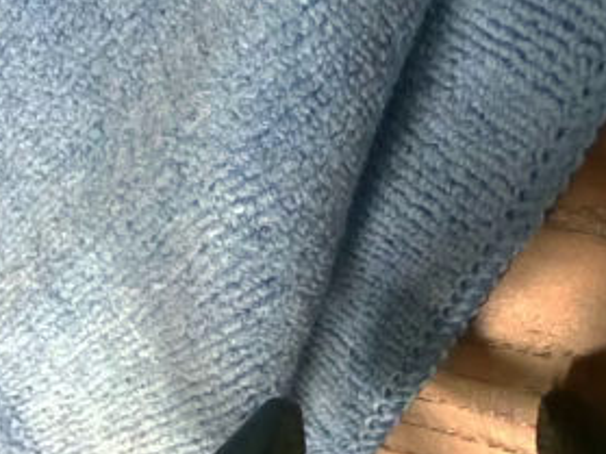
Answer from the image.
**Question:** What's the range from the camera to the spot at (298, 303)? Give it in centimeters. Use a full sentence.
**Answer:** The distance between the lens and the spot at (298, 303) is 9.5cm.

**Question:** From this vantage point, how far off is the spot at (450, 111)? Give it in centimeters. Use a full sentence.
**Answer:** The distance from the camera to the spot at (450, 111) is 8.3cm.

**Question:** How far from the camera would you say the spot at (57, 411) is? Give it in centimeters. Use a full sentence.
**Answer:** Seen from the camera, the spot at (57, 411) lies at a depth of 14.5cm.

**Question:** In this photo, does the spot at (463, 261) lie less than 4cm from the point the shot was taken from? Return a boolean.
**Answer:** False

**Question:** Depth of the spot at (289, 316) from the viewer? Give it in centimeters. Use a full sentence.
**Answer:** Measured from the camera, the spot at (289, 316) is 9.6cm away.

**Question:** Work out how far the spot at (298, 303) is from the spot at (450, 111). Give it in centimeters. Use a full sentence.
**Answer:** The straight-line distance between the spot at (298, 303) and the spot at (450, 111) is 3.2cm.

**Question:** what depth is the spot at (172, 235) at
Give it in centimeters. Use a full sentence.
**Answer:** From where the picture was taken, the spot at (172, 235) is about 10.2cm away.

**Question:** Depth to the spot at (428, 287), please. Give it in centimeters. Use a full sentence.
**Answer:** The spot at (428, 287) sits 9.6cm from the camera.

